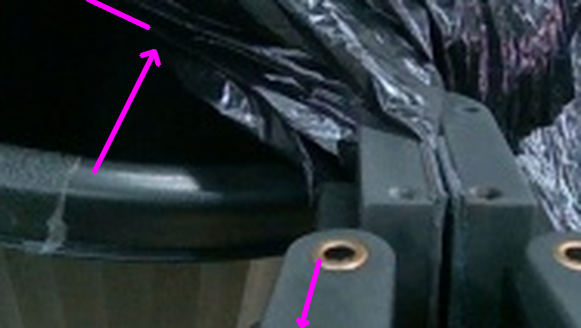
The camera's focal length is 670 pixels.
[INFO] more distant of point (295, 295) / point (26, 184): point (26, 184)
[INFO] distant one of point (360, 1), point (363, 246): point (360, 1)
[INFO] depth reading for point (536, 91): 12.4 cm
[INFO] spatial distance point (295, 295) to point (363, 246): 1.1 cm
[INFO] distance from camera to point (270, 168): 10.0 cm
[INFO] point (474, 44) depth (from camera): 11.1 cm
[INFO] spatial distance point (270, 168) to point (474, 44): 4.1 cm
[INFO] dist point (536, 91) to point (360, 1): 4.4 cm
